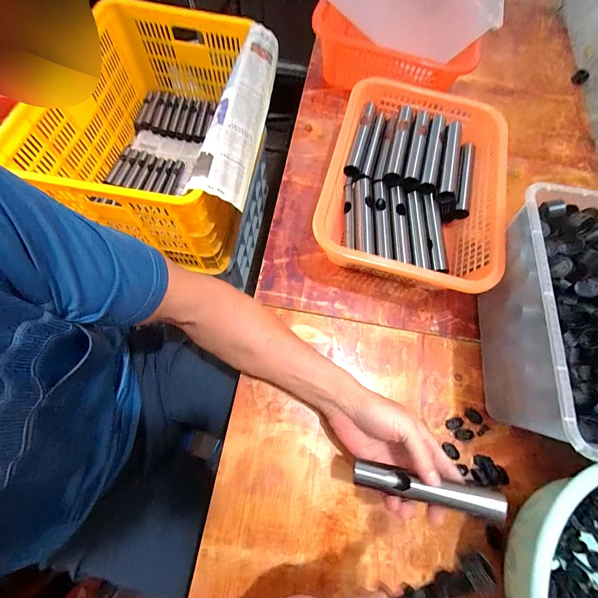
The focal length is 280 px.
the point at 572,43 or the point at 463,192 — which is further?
the point at 572,43

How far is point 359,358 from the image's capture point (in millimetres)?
401

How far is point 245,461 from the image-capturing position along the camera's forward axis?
13.66 inches

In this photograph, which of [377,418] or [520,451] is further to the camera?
[520,451]

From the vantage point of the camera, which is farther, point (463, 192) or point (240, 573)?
point (463, 192)

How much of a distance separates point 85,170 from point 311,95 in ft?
2.04

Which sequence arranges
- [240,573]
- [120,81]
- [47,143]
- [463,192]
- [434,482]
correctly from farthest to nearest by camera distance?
[120,81] > [47,143] > [463,192] > [240,573] > [434,482]

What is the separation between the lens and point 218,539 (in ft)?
1.05

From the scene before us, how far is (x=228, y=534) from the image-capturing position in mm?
321

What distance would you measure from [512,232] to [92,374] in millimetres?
541

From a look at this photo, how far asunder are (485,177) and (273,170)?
3.759ft

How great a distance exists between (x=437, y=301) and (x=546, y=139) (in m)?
0.44

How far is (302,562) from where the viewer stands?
316 mm

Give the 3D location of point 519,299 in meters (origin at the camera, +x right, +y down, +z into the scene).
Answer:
(0.267, 0.001, 0.337)

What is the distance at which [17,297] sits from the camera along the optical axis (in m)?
0.21

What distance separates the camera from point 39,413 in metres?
0.24

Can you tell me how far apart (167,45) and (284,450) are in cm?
109.8

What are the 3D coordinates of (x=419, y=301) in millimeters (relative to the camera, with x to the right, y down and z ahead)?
(187, 3, 434)

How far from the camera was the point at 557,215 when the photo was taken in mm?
339

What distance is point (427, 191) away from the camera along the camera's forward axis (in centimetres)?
42.9

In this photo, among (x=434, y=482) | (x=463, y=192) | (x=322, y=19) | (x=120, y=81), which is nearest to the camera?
(x=434, y=482)

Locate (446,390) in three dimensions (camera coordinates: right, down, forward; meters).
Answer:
(0.207, 0.128, 0.392)

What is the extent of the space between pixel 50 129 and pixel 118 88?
288mm
